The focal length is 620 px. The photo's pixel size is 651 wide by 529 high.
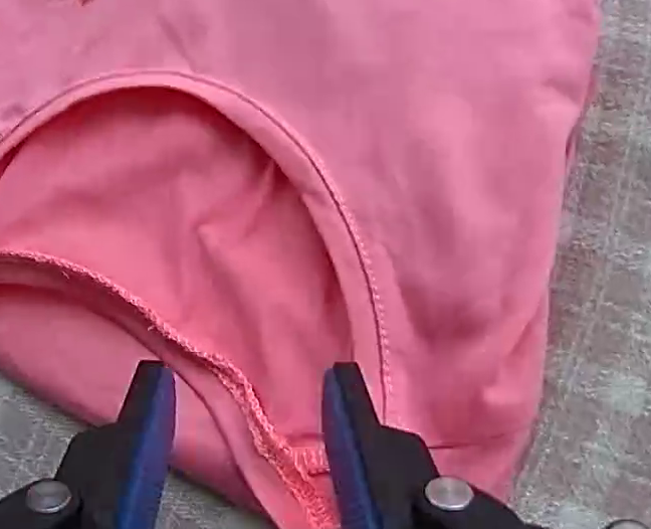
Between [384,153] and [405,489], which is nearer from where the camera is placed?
[405,489]

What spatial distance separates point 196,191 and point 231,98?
0.03 meters

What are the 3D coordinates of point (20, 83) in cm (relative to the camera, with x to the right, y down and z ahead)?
(-12.8, -7.6, 23.2)

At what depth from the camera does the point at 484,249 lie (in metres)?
0.18

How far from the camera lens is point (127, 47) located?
0.23 m

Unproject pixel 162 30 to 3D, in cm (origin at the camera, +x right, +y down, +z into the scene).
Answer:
(-6.4, -9.3, 22.8)

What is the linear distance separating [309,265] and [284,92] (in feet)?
0.21

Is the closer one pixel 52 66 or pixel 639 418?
pixel 639 418

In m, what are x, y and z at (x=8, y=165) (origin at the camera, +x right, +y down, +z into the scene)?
(-0.123, -0.038, 0.218)

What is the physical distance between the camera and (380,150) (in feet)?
0.65

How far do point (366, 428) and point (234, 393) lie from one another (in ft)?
0.28

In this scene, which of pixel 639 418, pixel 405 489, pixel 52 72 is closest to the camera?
pixel 405 489

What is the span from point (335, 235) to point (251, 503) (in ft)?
0.28

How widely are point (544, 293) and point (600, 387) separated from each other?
0.04m

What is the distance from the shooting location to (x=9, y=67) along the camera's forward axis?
23.6 cm

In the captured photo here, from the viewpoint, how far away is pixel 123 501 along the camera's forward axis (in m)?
0.08

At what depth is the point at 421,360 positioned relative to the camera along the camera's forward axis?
181mm

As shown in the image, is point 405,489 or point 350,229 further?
point 350,229

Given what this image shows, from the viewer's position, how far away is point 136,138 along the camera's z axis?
0.21m

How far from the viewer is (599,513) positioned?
0.17 m

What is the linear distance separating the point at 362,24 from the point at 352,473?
6.42 inches

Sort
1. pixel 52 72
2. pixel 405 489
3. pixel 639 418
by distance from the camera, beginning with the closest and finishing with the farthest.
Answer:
pixel 405 489, pixel 639 418, pixel 52 72

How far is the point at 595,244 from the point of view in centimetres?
18.8
